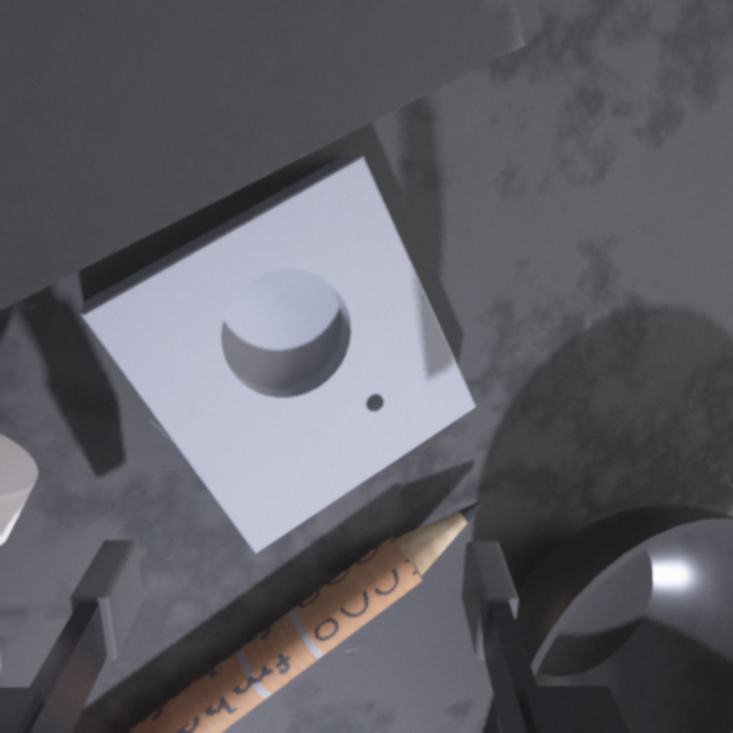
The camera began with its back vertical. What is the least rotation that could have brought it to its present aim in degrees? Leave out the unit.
63
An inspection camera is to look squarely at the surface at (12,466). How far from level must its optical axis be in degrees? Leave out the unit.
0
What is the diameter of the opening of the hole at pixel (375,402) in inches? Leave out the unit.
0.2
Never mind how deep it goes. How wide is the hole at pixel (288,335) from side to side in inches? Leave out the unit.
1.2
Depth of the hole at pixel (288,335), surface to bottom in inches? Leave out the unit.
0.3
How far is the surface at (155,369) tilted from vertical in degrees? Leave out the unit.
90
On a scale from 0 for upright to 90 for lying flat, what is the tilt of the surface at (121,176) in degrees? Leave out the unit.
90
